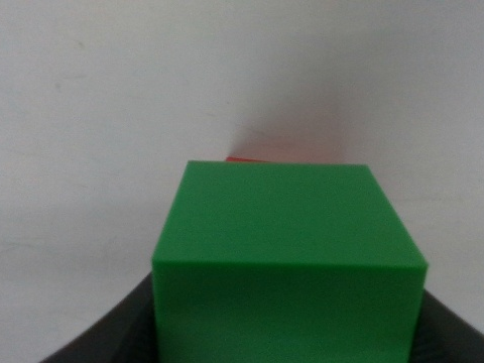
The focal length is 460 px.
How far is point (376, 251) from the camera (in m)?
0.099
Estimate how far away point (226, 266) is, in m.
0.093
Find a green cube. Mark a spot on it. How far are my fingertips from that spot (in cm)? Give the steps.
Where the fingertips would meet: pixel (276, 302), depth: about 11.9 cm
Green cube: pixel (288, 256), depth: about 9.5 cm
Forward = object depth - fingertip depth = 9.5 - 11.9 = -2.4 cm
Right of the fingertips: about 0.1 cm
Down from the fingertips: about -1.6 cm
Total distance = sqrt(forward^2 + right^2 + down^2) = sqrt((-2.4)^2 + 0.1^2 + (-1.6)^2) = 2.9 cm
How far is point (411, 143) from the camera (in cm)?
19.2
